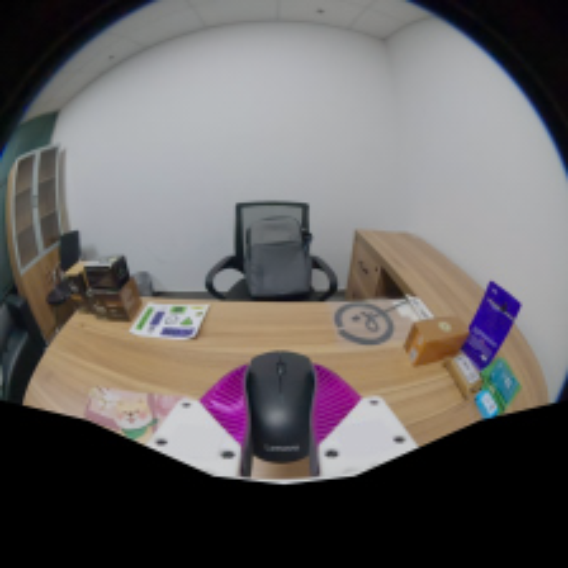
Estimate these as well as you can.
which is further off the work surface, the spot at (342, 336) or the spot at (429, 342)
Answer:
The spot at (429, 342) is higher.
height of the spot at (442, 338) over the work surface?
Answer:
Its height is 2.9 inches.
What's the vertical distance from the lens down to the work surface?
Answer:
It's 13.7 inches up.
